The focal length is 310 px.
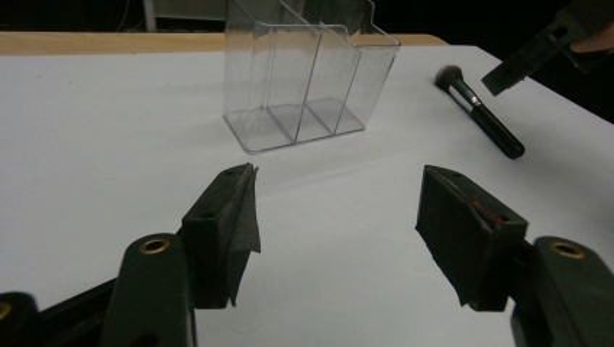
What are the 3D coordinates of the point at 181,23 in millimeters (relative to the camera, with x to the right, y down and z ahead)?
(-663, -799, 1665)

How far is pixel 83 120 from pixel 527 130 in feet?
1.54

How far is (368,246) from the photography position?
20.7cm

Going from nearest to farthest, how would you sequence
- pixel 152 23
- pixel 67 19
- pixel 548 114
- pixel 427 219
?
pixel 427 219 → pixel 548 114 → pixel 67 19 → pixel 152 23

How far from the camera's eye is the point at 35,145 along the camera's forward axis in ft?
0.67

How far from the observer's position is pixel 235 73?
226 mm

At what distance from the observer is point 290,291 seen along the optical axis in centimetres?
17.3

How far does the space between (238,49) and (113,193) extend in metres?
0.12

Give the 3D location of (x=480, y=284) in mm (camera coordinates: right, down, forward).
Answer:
(41, 26, 73)

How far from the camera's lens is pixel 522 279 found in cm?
6.7

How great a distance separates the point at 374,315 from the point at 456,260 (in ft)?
0.36

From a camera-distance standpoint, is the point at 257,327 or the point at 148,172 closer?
the point at 257,327

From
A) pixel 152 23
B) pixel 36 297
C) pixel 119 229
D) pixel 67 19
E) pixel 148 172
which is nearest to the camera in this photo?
pixel 36 297

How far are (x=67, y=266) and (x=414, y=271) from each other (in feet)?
0.64

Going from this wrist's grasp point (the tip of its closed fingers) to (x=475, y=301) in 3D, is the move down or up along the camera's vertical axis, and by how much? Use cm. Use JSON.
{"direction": "down", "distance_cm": 2.4}

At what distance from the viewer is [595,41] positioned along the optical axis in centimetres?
25.2

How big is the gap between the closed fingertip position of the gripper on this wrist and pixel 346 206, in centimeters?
12.0

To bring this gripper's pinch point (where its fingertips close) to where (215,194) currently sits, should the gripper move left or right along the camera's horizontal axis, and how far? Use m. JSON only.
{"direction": "left", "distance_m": 0.034}

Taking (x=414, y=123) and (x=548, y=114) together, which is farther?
(x=548, y=114)

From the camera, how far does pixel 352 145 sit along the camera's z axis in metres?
0.29

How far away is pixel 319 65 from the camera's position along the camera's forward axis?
0.717 ft

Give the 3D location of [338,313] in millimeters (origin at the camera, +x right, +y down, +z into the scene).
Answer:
(18, 76, 170)

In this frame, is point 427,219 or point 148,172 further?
point 148,172

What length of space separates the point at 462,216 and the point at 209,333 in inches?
5.05

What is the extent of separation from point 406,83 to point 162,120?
0.991 ft

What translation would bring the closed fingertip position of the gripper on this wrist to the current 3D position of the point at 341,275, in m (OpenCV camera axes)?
(0.010, 0.055, 0.075)

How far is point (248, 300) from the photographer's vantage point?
0.538 feet
